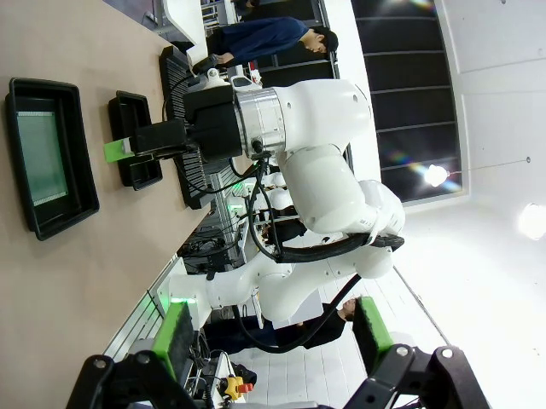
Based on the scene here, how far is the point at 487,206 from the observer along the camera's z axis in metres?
4.51

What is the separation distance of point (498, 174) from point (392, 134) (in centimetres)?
203.0

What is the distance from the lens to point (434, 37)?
14.904 ft

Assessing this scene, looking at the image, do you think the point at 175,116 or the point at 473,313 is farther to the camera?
the point at 473,313

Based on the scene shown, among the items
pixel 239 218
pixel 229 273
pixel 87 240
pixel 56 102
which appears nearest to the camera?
pixel 56 102

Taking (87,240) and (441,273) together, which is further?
(441,273)

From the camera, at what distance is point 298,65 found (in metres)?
5.08

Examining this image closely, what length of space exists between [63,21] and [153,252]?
48.0 centimetres

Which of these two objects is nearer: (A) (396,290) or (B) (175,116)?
(B) (175,116)

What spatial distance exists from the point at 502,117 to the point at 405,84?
1855mm

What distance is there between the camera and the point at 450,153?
16.838 ft

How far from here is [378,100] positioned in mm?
5003

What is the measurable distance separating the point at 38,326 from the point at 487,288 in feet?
13.62

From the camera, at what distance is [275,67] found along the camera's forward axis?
5.13 m

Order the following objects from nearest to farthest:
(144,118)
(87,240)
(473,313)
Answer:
(87,240)
(144,118)
(473,313)

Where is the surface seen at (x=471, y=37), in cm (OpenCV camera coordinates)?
(327.7, -283.3, 377.7)

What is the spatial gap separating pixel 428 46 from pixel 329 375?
5516mm

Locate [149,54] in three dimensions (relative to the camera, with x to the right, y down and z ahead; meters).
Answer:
(-0.328, -0.408, 0.701)

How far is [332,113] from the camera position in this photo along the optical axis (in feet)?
1.20

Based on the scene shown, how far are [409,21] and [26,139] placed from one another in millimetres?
6082

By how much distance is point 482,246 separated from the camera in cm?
381.2

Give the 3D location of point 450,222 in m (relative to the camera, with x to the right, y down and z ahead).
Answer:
(3.031, 0.240, 4.695)

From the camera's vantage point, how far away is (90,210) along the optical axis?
37.7cm
